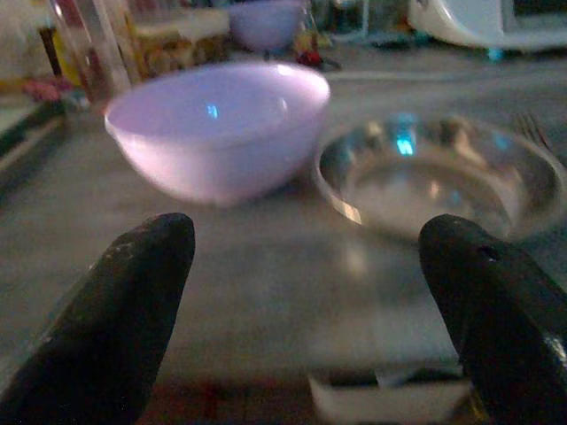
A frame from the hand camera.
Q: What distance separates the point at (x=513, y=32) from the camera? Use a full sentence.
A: Along the camera's viewing axis, the point at (x=513, y=32) is 48.0 cm out.
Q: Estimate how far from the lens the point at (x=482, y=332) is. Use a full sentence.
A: The z-distance from the camera to the point at (x=482, y=332) is 7.1 cm.
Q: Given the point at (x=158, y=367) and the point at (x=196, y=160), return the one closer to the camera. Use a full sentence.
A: Between the point at (x=158, y=367) and the point at (x=196, y=160), the one closer to the camera is the point at (x=158, y=367).
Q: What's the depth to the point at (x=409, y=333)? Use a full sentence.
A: Measured from the camera, the point at (x=409, y=333) is 15.8 cm away.
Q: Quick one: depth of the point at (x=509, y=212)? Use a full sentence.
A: The depth at the point at (x=509, y=212) is 20.7 cm.
